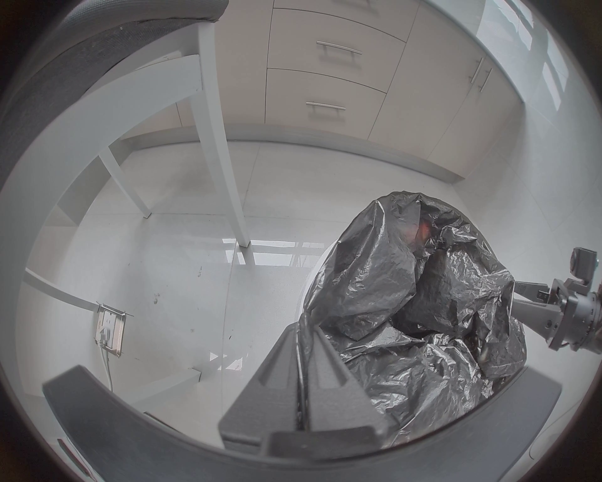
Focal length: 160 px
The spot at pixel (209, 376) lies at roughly 10 in from the camera.
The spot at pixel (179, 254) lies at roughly 15 in from the camera.
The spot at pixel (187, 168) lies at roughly 21 in from the camera.
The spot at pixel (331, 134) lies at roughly 25 in from the camera.
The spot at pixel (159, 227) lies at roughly 16 in from the camera.
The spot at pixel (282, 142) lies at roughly 28 in from the camera.
